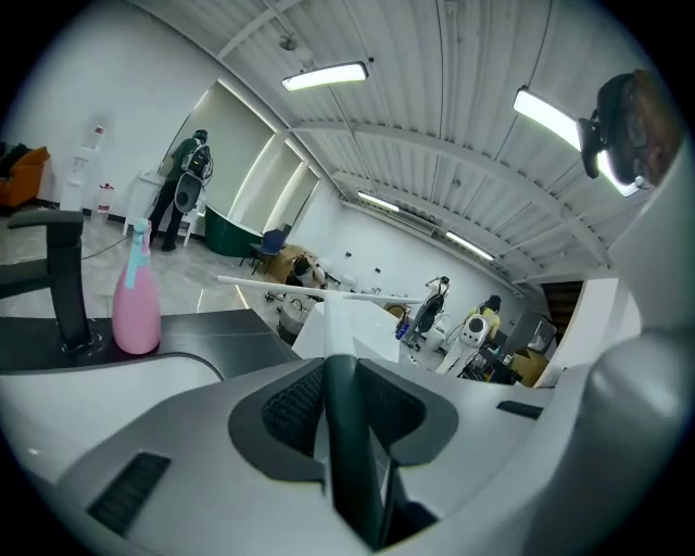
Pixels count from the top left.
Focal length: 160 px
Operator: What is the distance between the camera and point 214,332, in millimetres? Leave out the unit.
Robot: 287
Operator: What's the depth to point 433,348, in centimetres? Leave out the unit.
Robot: 384.6
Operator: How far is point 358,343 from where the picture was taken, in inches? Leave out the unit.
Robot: 41.4
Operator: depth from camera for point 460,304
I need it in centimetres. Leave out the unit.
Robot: 399.6
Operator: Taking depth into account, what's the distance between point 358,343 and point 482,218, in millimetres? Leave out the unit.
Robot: 3245
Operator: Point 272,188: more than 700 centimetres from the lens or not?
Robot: No
